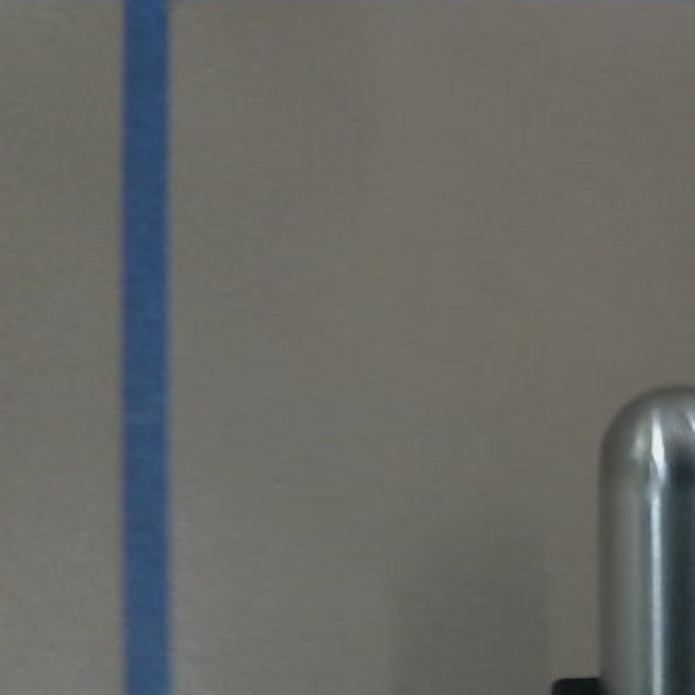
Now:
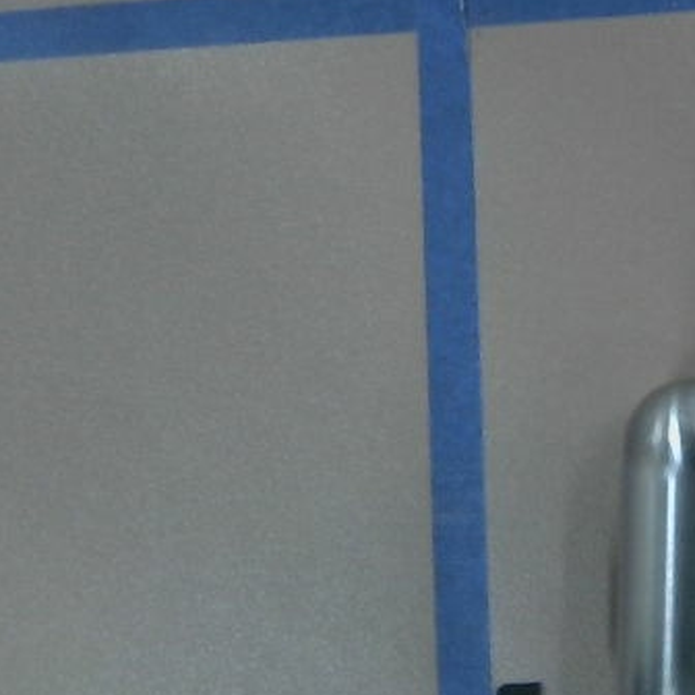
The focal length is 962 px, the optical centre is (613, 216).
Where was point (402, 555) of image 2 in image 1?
[86, 446]
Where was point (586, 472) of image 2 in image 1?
[249, 378]
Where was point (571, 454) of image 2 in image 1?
[238, 362]
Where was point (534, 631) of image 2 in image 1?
[198, 511]
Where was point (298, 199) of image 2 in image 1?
[9, 136]
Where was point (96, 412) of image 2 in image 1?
out of view
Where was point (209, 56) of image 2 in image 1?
out of view
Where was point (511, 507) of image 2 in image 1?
[184, 407]
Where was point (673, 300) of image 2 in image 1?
[330, 237]
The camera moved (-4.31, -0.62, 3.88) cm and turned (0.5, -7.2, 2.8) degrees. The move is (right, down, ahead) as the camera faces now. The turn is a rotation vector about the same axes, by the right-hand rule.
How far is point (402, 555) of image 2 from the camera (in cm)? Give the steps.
Match in image 1: (86, 446)
Lens distortion: small
With the camera's turn undone = (86, 446) rotated by (-0.5, 7.2, -2.8) degrees = (244, 463)
Parallax in x = 244 - 402 = -158 px
Pixels from centre = 244 - 613 = -369 px
Depth = (focal length * move right - pixels from centre * move ahead) / parallax = (962 * (-4.31) - (-369) * 3.88) / (-158) = (-4146.22 - (-1431.72)) / (-158) = -2714.5 / (-158) = 17.2 cm
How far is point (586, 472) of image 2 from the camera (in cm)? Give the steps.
Match in image 1: (249, 378)
Lens distortion: small
With the camera's turn undone = (249, 378) rotated by (-0.5, 7.2, -2.8) degrees = (389, 394)
Parallax in x = 389 - 586 = -197 px
Pixels from centre = 389 - 613 = -224 px
Depth = (focal length * move right - pixels from centre * move ahead) / parallax = (962 * (-4.31) - (-224) * 3.88) / (-197) = (-4146.22 - (-869.12)) / (-197) = -3277.1 / (-197) = 16.6 cm
